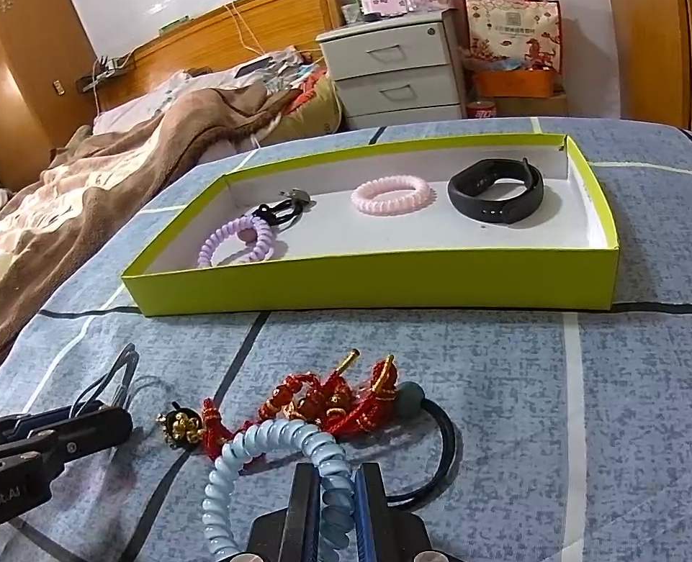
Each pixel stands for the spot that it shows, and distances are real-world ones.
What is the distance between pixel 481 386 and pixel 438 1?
1.609 meters

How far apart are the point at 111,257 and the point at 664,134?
0.530 meters

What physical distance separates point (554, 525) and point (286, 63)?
1.712 meters

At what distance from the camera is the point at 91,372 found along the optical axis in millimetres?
247

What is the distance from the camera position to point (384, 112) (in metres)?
1.386

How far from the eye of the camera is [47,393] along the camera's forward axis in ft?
0.781

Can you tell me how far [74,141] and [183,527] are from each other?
2341mm

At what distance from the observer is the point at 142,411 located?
20.0cm

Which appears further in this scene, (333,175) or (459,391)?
(333,175)

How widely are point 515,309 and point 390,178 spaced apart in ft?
0.518

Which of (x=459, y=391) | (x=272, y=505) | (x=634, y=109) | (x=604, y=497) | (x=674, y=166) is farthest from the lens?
(x=634, y=109)

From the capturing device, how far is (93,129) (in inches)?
75.35

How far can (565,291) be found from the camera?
178mm

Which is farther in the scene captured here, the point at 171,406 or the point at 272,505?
the point at 171,406

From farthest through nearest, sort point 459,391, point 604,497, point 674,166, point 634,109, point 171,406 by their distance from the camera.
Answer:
point 634,109 → point 674,166 → point 171,406 → point 459,391 → point 604,497

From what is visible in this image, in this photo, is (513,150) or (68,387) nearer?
(68,387)

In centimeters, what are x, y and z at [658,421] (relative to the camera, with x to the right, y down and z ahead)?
(11.6, 4.5, 12.7)

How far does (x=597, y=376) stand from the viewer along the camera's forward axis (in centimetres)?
15.2

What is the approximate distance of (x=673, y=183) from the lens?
251 millimetres

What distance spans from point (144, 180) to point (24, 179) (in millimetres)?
1980

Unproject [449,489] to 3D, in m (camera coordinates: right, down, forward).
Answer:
(0.035, 0.068, 0.132)

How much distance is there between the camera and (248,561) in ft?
0.230

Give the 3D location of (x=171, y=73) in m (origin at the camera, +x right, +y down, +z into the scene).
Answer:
(-0.830, -1.062, 1.904)
